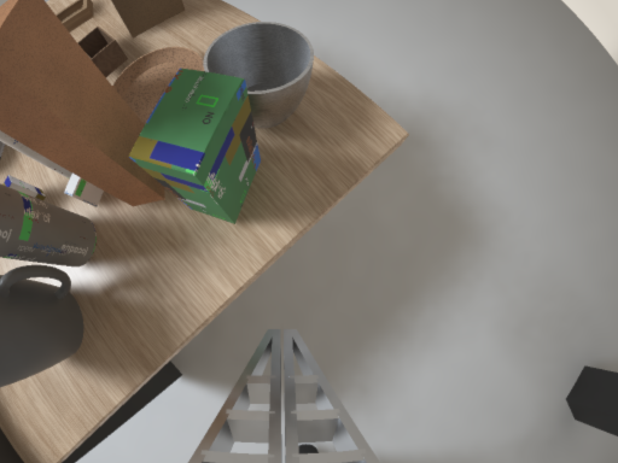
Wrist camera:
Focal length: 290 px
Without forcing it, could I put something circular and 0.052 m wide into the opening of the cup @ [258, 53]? yep
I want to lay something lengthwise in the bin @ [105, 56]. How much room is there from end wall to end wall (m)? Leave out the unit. 0.064
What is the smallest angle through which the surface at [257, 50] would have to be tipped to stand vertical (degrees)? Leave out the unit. 8
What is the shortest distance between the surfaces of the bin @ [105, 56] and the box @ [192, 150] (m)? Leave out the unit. 0.207
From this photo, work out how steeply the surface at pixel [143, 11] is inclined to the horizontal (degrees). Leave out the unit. 90
